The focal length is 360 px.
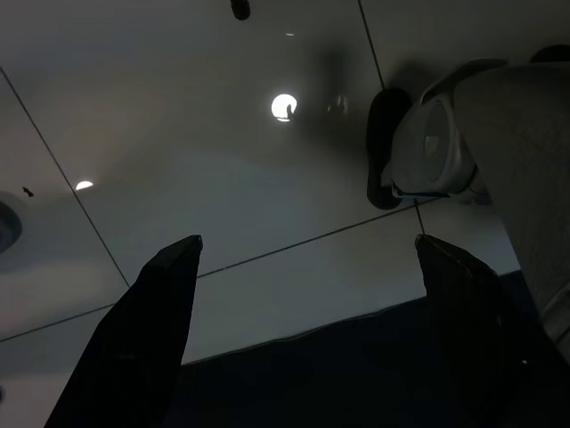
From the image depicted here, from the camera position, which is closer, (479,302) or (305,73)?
(479,302)

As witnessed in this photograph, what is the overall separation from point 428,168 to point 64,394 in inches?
9.96

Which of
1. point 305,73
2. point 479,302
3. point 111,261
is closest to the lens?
point 479,302

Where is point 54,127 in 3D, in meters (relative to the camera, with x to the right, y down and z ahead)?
(-0.395, -0.145, 0.610)

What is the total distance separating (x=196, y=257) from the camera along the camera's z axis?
10.7cm

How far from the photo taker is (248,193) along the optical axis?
63.9cm

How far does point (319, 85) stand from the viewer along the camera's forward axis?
572 millimetres

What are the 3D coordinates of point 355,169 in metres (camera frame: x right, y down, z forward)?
(0.116, -0.074, 0.617)

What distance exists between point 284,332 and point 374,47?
54.2 centimetres

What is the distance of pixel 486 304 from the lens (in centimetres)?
7.4

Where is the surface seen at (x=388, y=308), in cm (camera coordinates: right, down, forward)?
(19.7, 18.6, 70.6)

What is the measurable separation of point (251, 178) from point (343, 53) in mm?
250

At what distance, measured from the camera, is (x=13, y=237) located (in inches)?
26.45

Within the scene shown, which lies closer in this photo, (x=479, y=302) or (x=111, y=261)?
(x=479, y=302)

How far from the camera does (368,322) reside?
2.389 ft

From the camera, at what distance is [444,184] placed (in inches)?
9.59

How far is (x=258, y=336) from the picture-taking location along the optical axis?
735mm

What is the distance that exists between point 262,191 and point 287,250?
0.399 feet

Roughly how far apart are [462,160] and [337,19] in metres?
0.41

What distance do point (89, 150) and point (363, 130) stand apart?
469 mm

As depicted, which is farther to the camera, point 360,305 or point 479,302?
point 360,305

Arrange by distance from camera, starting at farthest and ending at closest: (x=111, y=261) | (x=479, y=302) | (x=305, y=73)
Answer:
(x=111, y=261) > (x=305, y=73) > (x=479, y=302)

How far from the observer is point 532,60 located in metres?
0.56
